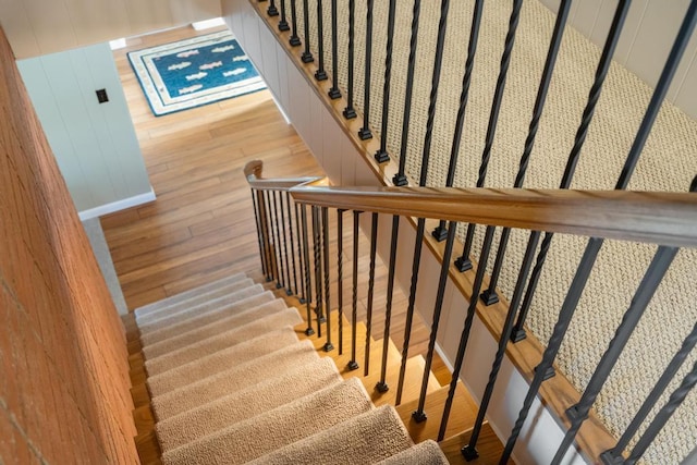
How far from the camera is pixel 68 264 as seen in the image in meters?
2.07

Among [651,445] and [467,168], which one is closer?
[651,445]

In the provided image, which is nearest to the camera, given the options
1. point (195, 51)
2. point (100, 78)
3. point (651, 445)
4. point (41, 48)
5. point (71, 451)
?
point (71, 451)

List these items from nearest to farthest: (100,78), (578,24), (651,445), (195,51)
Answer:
(651,445)
(578,24)
(100,78)
(195,51)

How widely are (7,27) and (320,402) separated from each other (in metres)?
2.32

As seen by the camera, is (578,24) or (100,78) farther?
(100,78)

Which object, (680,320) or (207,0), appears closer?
(680,320)

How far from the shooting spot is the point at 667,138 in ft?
6.19

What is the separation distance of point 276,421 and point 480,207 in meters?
1.22

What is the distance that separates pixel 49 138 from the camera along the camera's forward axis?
5.04m

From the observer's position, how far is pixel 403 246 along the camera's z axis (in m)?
2.03

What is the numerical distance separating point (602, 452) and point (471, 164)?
92cm

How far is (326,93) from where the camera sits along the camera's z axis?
231 cm

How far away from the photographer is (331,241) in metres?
5.27

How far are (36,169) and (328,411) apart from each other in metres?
1.22

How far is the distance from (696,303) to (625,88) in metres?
0.86

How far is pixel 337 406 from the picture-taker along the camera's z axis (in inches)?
80.5

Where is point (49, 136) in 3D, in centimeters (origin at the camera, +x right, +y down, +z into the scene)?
(-234, -75, 502)

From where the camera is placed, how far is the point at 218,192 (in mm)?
5715

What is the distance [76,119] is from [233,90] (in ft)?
6.95

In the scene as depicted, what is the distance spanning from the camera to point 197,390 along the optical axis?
2537 millimetres

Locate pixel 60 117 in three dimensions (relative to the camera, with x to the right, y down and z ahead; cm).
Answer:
(-224, -90, 499)

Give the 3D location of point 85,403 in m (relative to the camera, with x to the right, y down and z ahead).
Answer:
(-0.56, 0.36, 1.36)
